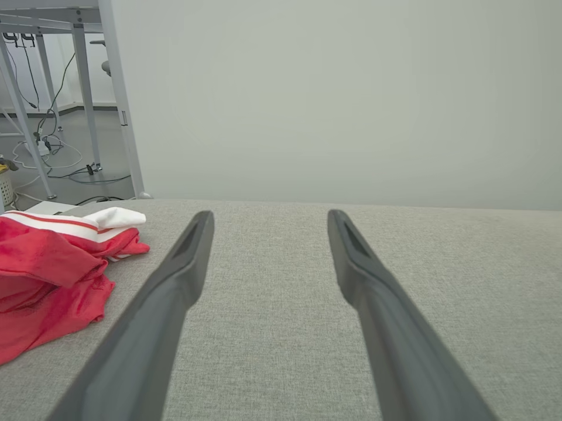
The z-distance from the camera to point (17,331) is 0.210 m.
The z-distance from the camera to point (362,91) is 0.603 m.
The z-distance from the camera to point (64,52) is 2.329 m.
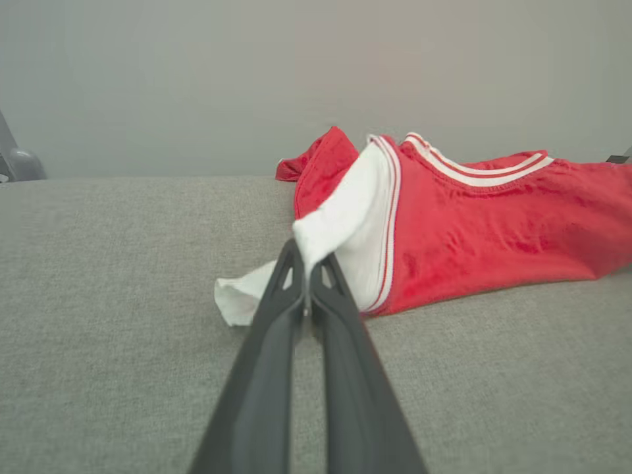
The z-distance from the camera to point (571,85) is 0.563 m.
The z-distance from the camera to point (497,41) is 0.477 m.
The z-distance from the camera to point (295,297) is 0.079 m.
